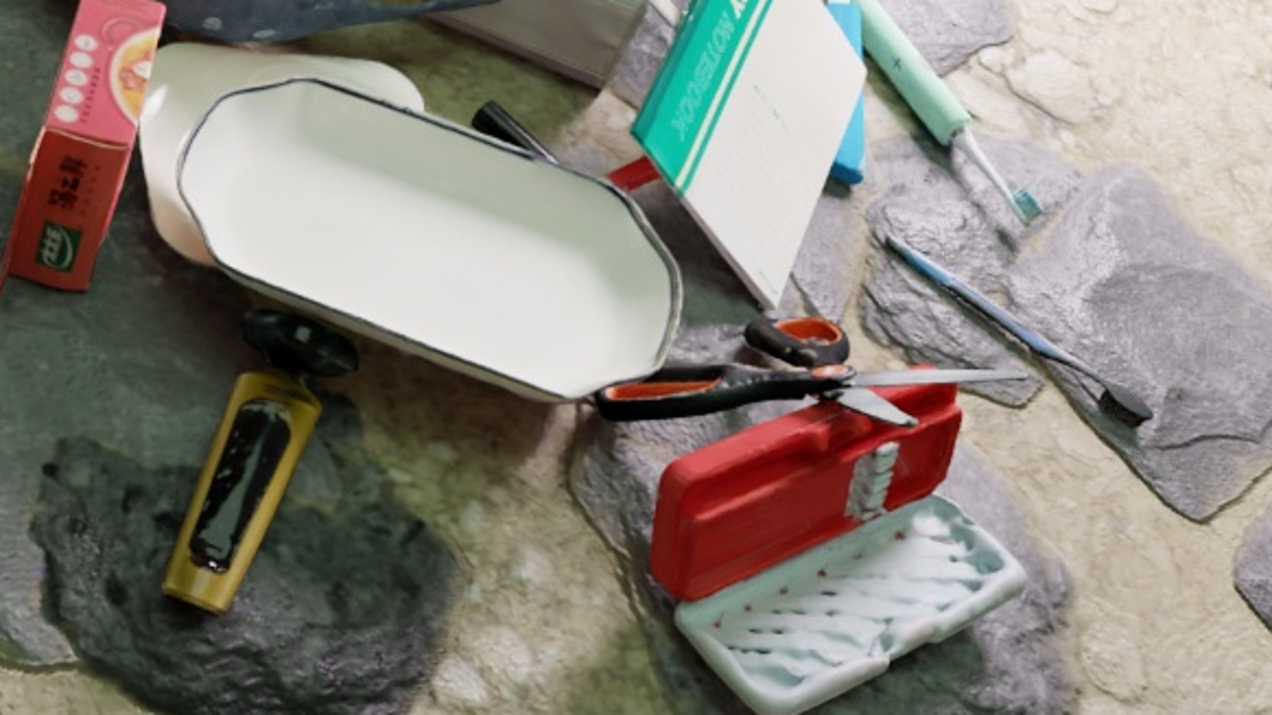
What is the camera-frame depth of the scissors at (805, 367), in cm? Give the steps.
Opposite edges: (654, 372), (1013, 378)
Actual size across the view ≈ 18.5 cm
Apparent size = √((1013 − 654)² + (378 − 372)²) = 359 px
Focal length ≈ 2010 px
Distance = focal length × actual size ÷ apparent size = 2010 × 18.5 ÷ 359 = 103.6 cm
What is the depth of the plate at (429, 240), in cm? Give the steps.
Opposite edges: (187, 147), (677, 329)
Actual size across the view ≈ 26.8 cm
Apparent size = √((677 − 187)² + (329 − 147)²) = 523 px
Distance = focal length × actual size ÷ apparent size = 2010 × 26.8 ÷ 523 = 103.0 cm
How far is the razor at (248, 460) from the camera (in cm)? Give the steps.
Opposite edges: (306, 317), (208, 613)
Actual size across the view ≈ 14.6 cm
Apparent size = √((306 − 208)² + (613 − 317)²) = 312 px
Distance = focal length × actual size ÷ apparent size = 2010 × 14.6 ÷ 312 = 94.1 cm
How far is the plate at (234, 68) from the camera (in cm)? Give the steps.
Opposite edges: (140, 111), (423, 111)
Actual size across the view ≈ 15.2 cm
Apparent size = 423 − 140 = 283 px
Distance = focal length × actual size ÷ apparent size = 2010 × 15.2 ÷ 283 = 108.0 cm
